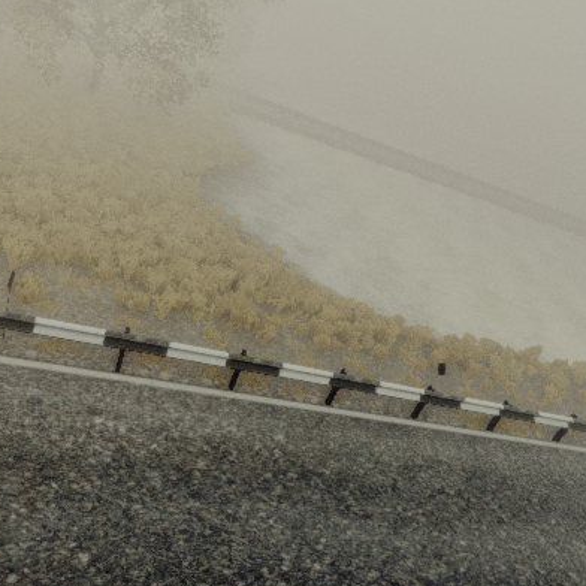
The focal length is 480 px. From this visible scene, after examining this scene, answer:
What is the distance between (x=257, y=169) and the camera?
77.3 ft

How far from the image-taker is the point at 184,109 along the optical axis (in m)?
26.3

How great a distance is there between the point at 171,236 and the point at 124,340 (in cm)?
512

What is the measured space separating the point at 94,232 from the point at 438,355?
9508mm

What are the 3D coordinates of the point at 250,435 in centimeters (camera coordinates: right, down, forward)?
(-68, 233, 805)

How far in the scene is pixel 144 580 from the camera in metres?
5.60

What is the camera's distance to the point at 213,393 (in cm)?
865

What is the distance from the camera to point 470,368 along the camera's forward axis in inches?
510

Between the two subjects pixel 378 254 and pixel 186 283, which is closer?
pixel 186 283

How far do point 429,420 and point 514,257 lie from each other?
21885 mm

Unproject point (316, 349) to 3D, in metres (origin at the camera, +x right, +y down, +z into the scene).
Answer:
(0.57, 1.29, 11.33)

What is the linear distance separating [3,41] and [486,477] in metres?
30.3

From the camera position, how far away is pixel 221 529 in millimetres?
6430

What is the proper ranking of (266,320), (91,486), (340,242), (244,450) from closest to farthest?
(91,486) → (244,450) → (266,320) → (340,242)

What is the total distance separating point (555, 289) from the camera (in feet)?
84.6

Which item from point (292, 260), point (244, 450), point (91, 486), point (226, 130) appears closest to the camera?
point (91, 486)

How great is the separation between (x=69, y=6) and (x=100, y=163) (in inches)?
251

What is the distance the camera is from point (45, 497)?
6.02 meters

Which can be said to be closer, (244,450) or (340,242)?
(244,450)

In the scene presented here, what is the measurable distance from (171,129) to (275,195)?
6.49 meters

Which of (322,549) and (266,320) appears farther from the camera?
(266,320)
